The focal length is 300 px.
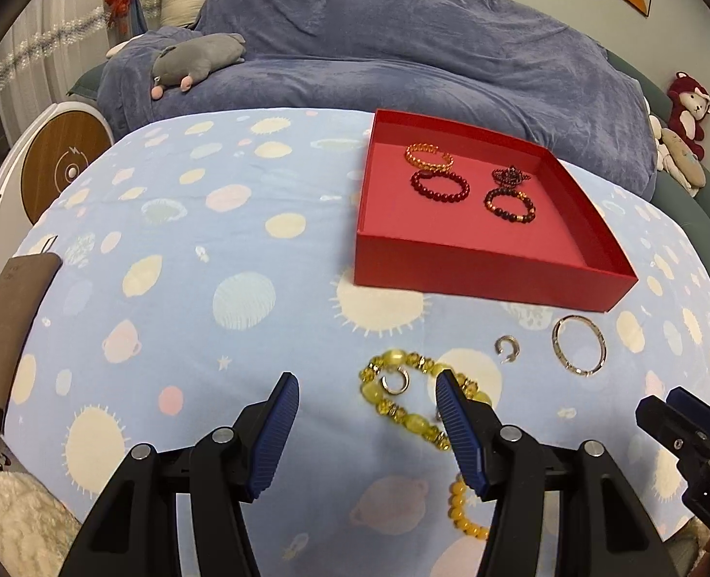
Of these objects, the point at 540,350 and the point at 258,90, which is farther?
the point at 258,90

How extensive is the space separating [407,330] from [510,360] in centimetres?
7.5

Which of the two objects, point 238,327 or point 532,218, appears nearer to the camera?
point 238,327

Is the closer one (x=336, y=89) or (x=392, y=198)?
(x=392, y=198)

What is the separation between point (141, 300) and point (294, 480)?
0.578 feet

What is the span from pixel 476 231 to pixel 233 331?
222 mm

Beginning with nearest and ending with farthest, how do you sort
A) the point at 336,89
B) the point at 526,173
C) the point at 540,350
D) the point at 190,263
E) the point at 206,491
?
the point at 206,491
the point at 540,350
the point at 190,263
the point at 526,173
the point at 336,89

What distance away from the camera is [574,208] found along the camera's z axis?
26.5 centimetres

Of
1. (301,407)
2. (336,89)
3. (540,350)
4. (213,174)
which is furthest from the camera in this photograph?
(336,89)

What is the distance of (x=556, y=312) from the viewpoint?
0.206m

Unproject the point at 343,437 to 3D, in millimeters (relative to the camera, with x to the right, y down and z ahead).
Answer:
(-7, 81, 148)

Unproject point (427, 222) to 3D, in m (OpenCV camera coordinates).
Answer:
(0.065, -0.059, 0.258)

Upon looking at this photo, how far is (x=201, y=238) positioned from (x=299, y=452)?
192mm

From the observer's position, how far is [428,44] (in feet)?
2.863

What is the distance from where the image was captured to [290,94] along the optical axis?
2.439 ft

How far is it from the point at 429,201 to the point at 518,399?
7.82 inches

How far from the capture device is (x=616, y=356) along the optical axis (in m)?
0.181

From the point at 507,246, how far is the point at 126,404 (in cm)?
33.0

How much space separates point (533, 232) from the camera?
26.7 cm

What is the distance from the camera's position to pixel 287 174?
0.980 ft

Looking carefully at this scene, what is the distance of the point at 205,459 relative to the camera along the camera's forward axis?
0.062 m

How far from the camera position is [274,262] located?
0.222 m

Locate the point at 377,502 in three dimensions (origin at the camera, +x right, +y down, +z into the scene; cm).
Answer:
(1.1, 11.1, 12.6)
